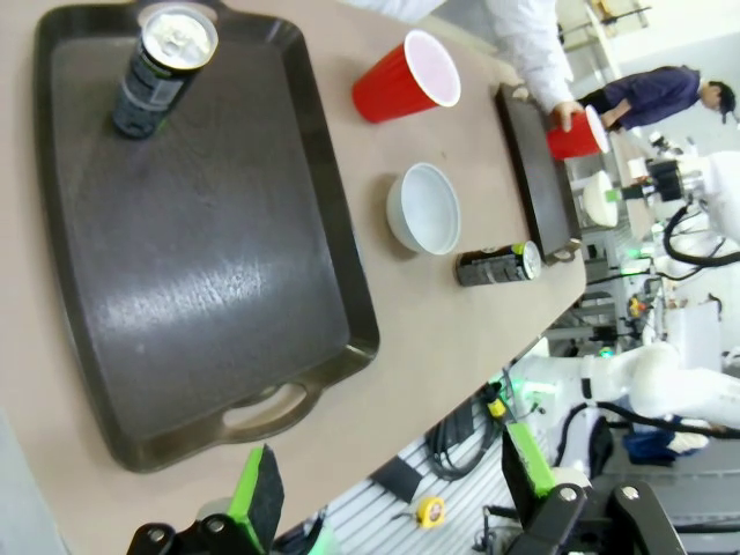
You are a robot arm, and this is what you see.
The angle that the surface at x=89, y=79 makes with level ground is 1°.
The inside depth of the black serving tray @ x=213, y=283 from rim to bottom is 2.1 cm.
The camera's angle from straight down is 45°.
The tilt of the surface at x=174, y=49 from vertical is 87°.
